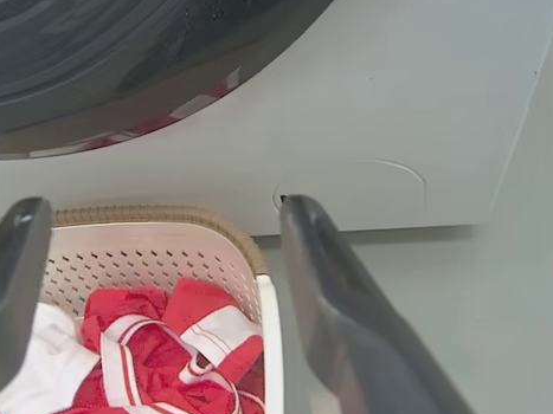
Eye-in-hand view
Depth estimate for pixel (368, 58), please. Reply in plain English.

The z-distance from the camera to pixel (368, 58) is 345 mm.

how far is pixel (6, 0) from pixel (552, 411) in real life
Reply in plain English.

Going straight from pixel (552, 411) to pixel (6, 0) covers 443 mm.

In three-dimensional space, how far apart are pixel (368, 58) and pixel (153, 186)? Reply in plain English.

The vector from pixel (368, 58) to pixel (153, 186) has a length of 188 mm.

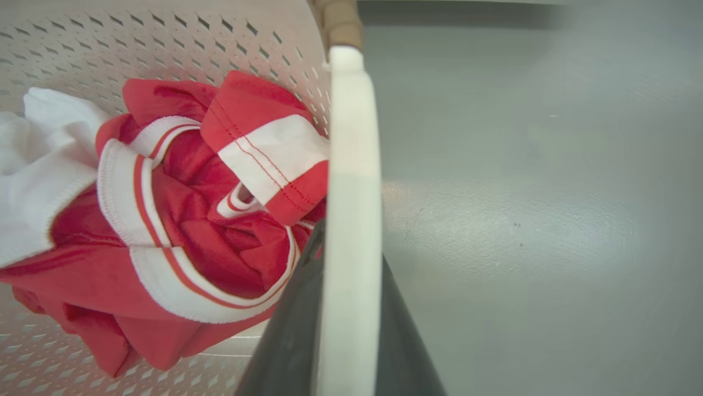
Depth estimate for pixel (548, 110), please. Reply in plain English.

The z-distance from the camera to pixel (548, 110) is 188 mm.

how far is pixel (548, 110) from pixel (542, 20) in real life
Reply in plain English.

Going straight from pixel (542, 20) to pixel (548, 110) covers 67 mm.

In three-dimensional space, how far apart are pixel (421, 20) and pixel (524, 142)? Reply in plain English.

The vector from pixel (421, 20) to pixel (524, 142) has a length of 124 mm.

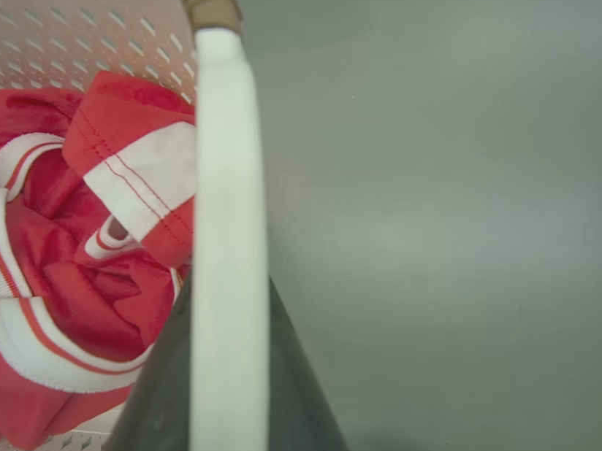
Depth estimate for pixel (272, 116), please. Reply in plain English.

The z-distance from the camera to pixel (272, 116) is 342 mm.

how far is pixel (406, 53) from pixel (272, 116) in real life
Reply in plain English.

Going straight from pixel (272, 116) to pixel (406, 53) covers 143 mm.

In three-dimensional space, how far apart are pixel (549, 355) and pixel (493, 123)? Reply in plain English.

The vector from pixel (549, 355) to pixel (493, 123) has a length of 206 mm.

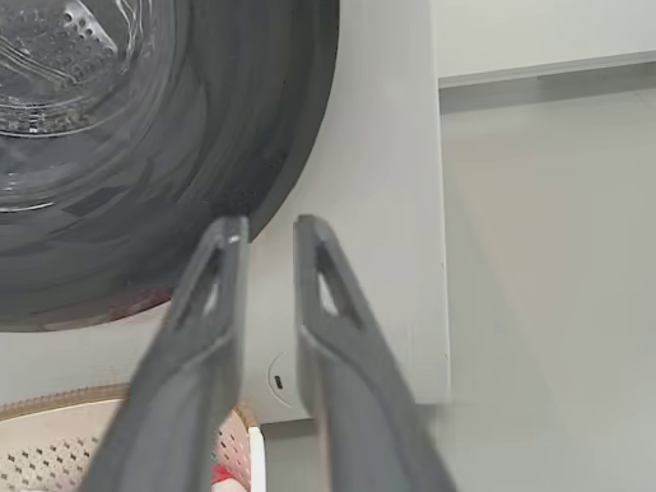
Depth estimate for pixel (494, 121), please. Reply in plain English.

The z-distance from the camera to pixel (494, 121) is 1120 mm.

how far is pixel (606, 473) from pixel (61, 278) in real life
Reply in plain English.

Going straight from pixel (61, 278) to pixel (606, 473) covers 483 mm.

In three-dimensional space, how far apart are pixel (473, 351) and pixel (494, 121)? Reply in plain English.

The vector from pixel (473, 351) to pixel (494, 121) has a length of 559 mm.

